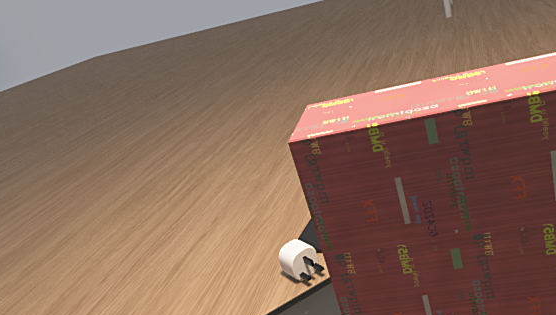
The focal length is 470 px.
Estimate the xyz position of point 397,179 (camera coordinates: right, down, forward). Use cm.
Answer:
(6.0, 1.1, 23.2)

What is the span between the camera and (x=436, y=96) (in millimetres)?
232

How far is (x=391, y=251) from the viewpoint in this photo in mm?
250

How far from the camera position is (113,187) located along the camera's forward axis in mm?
1215

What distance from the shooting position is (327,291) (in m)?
0.590

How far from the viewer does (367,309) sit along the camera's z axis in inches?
10.63

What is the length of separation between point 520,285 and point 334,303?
346 mm

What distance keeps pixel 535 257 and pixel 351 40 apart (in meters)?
2.045

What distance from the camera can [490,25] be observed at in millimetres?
1659

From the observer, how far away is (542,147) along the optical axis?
8.21 inches

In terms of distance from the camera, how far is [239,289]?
65.9 centimetres

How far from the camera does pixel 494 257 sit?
23.8 centimetres

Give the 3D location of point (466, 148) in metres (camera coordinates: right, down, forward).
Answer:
(0.090, -0.004, 0.217)

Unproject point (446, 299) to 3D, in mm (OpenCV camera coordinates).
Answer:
(93, 78, 256)
